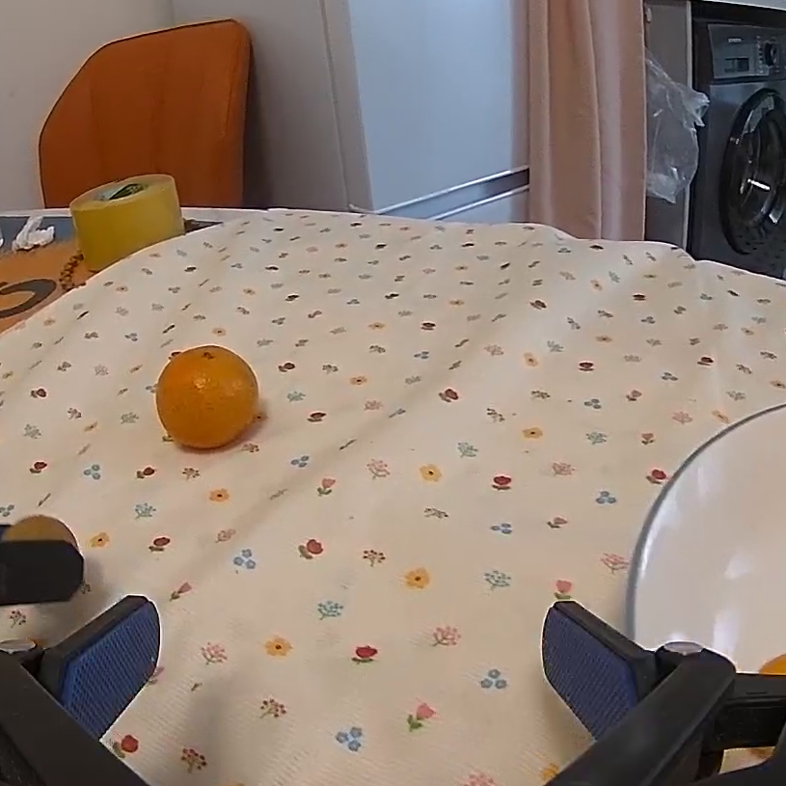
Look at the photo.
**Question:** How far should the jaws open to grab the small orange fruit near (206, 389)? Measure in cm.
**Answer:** About 4.1 cm

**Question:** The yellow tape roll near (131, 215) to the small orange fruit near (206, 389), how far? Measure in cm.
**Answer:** About 25.1 cm

